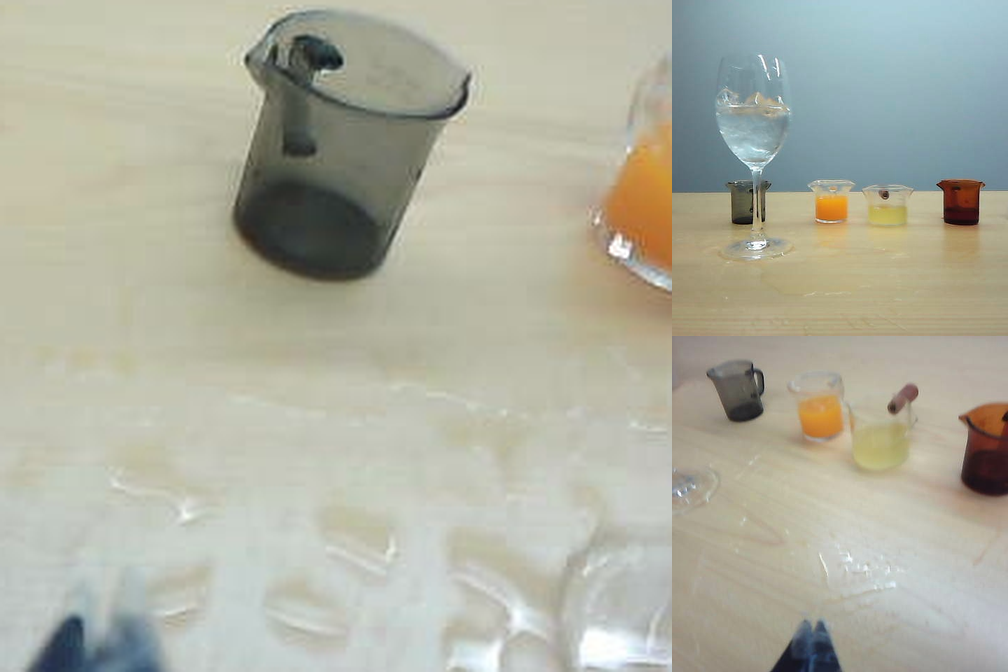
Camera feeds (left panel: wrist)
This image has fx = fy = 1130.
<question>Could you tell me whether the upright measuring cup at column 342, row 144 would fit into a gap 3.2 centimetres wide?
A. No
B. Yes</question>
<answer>A</answer>
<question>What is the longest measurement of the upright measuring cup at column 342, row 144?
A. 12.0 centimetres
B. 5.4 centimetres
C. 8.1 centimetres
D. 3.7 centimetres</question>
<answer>C</answer>
